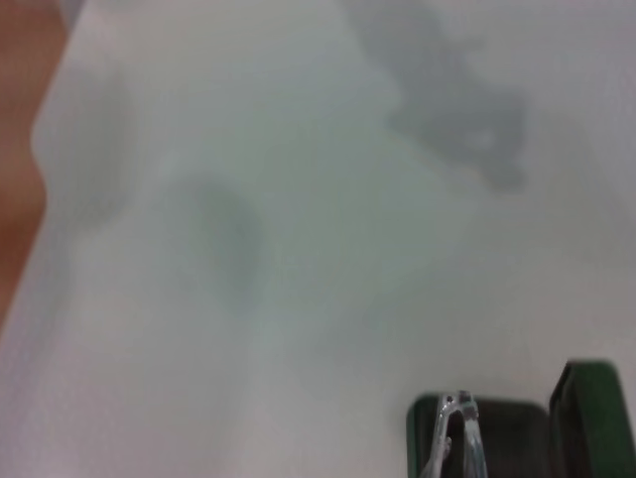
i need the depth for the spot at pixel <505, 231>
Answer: 35.4 centimeters
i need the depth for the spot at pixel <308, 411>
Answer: 28.4 centimeters
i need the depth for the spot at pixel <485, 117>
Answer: 40.0 centimeters
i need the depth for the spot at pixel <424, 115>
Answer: 39.4 centimeters
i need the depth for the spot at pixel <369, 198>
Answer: 35.3 centimeters
